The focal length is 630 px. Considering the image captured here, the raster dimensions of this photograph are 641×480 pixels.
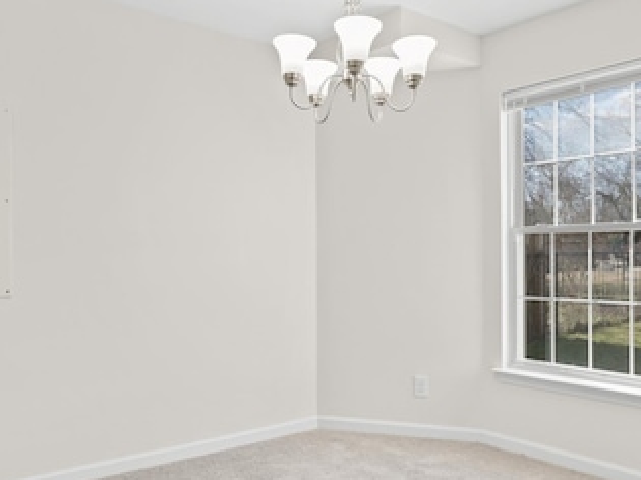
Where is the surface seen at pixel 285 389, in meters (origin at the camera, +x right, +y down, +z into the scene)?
(-0.23, 0.96, 4.02)

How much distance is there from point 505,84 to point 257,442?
103 inches

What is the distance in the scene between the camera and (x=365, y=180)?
411 centimetres

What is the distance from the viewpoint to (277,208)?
4.03 m

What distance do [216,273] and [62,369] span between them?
3.39 ft

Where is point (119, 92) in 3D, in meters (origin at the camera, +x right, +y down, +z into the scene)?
(-1.08, -0.78, 3.32)

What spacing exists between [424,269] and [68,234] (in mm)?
2113

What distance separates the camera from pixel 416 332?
3.99 m

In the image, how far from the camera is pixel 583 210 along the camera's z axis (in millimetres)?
3555

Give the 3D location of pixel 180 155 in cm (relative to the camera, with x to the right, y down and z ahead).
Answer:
(-81, -48, 356)

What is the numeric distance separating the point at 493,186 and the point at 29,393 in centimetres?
280

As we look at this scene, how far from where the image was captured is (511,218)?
383cm

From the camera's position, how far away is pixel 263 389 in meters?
3.90

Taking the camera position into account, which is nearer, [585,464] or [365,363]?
[585,464]

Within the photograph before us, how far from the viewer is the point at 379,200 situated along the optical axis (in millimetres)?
4071

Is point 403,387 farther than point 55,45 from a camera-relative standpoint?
Yes

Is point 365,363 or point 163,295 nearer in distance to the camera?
point 163,295

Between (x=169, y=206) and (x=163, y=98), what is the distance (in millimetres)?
604

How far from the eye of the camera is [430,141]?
3982 mm

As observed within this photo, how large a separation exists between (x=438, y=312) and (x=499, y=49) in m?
1.62

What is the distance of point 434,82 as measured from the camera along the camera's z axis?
3.99 metres
